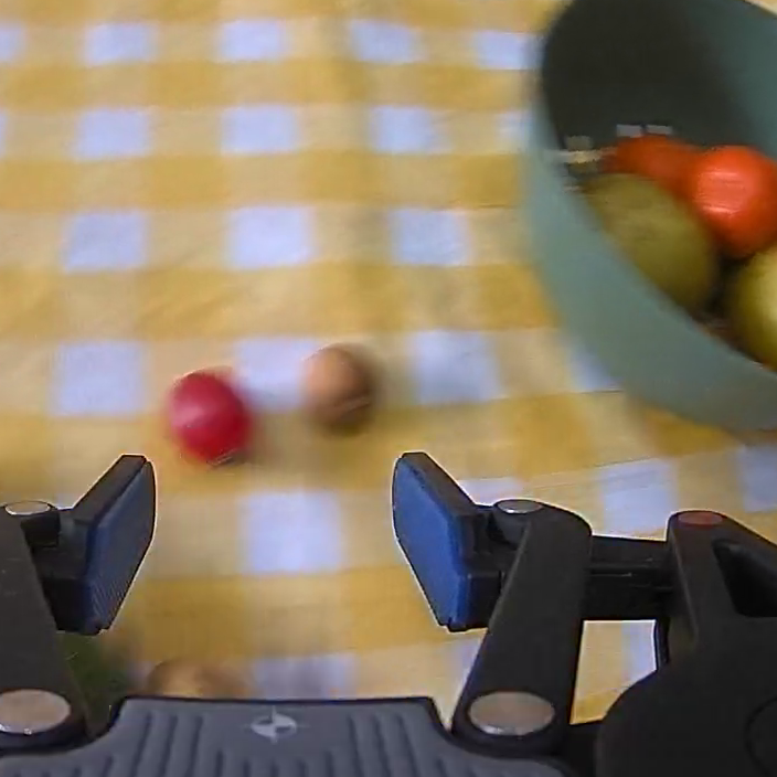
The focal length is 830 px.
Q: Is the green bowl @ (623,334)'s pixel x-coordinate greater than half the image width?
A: yes
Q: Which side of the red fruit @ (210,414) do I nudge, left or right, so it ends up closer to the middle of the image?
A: left
